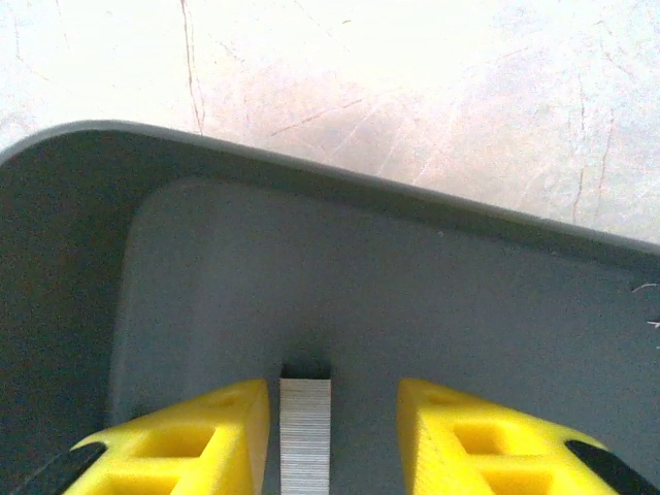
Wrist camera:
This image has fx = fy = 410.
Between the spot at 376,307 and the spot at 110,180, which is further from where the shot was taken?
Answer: spot at 376,307
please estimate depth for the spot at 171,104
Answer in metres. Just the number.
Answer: 0.093
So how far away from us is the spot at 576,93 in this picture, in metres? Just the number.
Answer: 0.090
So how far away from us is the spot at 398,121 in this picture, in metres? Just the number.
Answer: 0.092
